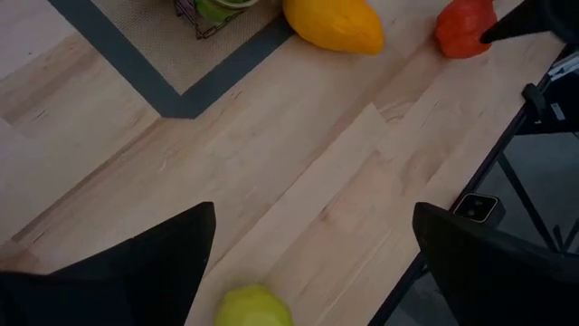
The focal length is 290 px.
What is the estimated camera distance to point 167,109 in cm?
27.1

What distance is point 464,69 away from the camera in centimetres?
42.5

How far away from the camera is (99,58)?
0.250 meters

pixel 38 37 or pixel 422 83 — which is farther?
pixel 422 83

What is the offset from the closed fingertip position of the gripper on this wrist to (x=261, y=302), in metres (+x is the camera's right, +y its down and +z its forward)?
(-0.037, 0.102, 0.151)

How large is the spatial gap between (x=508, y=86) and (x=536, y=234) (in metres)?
2.054

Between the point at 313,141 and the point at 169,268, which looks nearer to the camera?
the point at 169,268

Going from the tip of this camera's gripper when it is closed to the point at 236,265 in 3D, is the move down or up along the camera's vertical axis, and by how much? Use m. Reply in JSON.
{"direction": "down", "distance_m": 0.083}

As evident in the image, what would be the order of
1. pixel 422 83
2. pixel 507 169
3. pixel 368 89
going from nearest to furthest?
pixel 368 89 < pixel 422 83 < pixel 507 169

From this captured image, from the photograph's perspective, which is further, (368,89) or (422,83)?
(422,83)

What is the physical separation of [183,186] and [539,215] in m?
2.456

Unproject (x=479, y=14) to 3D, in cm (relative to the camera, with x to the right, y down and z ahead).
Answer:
(22.4, -18.2, 34.7)

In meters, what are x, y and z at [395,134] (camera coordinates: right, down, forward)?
(0.134, -0.041, 0.376)

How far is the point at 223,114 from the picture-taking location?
0.291m

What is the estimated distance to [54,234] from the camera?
0.784 ft

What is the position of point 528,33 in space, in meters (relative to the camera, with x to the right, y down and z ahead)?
(0.258, -0.144, 0.315)

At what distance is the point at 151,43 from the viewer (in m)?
0.266

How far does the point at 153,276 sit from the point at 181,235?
0.014 meters

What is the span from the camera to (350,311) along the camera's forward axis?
35.3 cm

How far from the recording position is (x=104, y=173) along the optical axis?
252 millimetres

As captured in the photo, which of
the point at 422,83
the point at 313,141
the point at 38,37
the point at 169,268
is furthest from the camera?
the point at 422,83

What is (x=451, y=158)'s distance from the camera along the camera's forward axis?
41.6 cm

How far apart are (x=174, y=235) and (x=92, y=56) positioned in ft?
0.814

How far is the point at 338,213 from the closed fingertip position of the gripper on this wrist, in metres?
0.242

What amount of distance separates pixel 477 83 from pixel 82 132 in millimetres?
503

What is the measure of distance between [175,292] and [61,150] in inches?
9.16

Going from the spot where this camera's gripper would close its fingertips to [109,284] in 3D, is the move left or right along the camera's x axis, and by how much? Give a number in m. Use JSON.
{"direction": "left", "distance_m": 0.043}
